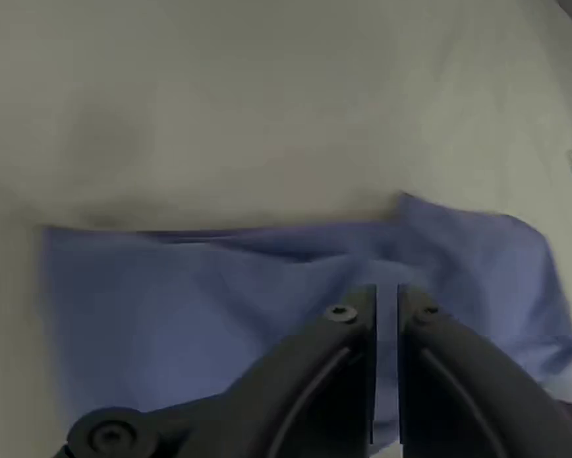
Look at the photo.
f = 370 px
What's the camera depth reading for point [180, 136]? Maybe 25.6cm.
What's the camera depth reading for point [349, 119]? Maybe 31.1cm.
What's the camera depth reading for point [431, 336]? Maybe 7.8cm.
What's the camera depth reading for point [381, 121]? Maybe 32.4cm.
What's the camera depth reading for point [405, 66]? Maybe 36.2cm.
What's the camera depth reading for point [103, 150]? Maybe 23.4cm.
